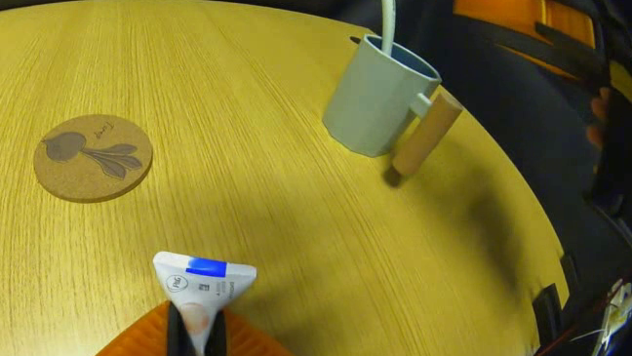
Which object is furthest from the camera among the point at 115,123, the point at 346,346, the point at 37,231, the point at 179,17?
the point at 179,17

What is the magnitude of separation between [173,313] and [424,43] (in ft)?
2.847

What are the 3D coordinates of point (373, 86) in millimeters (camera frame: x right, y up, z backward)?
(53, 86, -254)

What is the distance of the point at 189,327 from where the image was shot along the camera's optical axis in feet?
0.361

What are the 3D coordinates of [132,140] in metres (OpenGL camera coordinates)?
(-0.133, 0.033, -0.198)

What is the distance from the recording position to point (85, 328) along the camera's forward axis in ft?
0.357

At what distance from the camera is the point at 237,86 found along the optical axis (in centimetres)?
30.4

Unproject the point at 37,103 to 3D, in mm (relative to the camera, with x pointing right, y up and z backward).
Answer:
(-231, 80, -182)

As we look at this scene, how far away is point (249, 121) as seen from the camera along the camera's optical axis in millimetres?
270

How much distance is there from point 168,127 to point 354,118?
16.4 centimetres

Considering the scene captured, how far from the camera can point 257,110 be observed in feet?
0.939

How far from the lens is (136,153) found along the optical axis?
7.57 inches

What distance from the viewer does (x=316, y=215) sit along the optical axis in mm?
229

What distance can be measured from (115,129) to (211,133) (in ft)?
0.256

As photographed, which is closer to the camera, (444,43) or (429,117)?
(429,117)

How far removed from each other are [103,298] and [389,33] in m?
0.325

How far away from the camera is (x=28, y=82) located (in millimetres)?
192

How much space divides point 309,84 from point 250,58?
0.083 meters

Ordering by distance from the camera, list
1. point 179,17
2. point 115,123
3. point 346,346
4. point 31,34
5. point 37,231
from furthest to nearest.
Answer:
point 179,17
point 31,34
point 115,123
point 346,346
point 37,231

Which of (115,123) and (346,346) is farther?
(115,123)

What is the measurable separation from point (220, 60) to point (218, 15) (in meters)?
0.205

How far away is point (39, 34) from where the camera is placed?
0.248 meters
